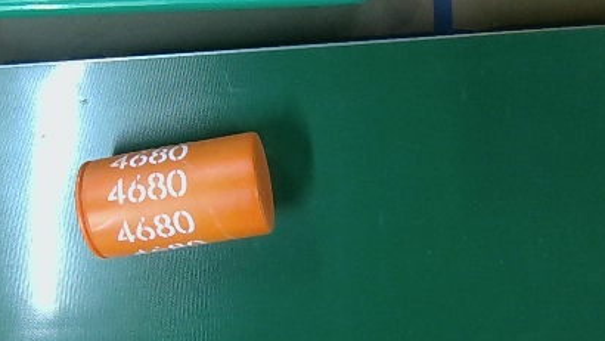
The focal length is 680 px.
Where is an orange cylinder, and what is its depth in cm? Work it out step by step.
Pixel: (171, 197)
Endpoints: (77, 212), (269, 181)
Size in pixels = sqrt((269 - 77)**2 + (212 - 181)**2) = 194 px
Actual size ~ 8.7 cm
Depth = focal length * actual size / size in pixels = 680 * 8.7 / 194 = 30.5 cm
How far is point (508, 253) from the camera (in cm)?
32.1
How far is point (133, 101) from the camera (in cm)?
32.5
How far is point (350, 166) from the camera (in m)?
0.321
